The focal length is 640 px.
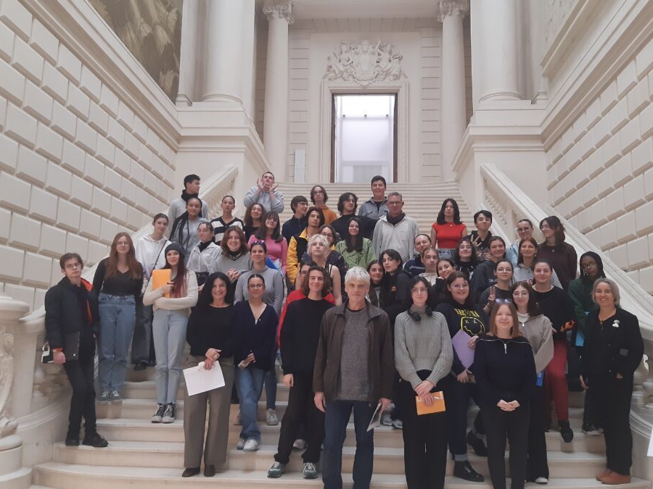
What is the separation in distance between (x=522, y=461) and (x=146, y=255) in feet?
13.9

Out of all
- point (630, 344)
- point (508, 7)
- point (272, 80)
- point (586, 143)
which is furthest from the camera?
point (272, 80)

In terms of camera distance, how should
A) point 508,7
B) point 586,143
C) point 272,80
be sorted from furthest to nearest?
point 272,80 > point 508,7 > point 586,143

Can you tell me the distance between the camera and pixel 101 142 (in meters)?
9.36

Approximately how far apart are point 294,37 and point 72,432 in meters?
15.4

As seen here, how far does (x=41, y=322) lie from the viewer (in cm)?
512

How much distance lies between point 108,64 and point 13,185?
3.06m

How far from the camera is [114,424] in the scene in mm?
5399

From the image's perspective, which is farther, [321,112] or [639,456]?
[321,112]

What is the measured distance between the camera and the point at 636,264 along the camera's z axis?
25.4 ft

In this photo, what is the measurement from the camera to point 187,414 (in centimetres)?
484

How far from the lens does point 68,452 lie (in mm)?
5108

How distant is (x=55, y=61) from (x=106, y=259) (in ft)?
11.9

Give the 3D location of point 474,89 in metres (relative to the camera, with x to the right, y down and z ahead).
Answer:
(3.30, -3.46, 14.30)

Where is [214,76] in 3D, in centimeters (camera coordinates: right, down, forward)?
(-238, -357, 1364)

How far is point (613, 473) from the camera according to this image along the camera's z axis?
4670 millimetres

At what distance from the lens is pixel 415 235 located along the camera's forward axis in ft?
23.8

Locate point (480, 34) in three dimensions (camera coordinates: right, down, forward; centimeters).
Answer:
(343, -469, 1430)

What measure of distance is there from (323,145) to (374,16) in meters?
3.94

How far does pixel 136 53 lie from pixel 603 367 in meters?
8.69

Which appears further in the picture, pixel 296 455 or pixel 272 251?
pixel 272 251

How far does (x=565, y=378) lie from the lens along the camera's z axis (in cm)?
530

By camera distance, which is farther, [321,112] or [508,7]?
[321,112]
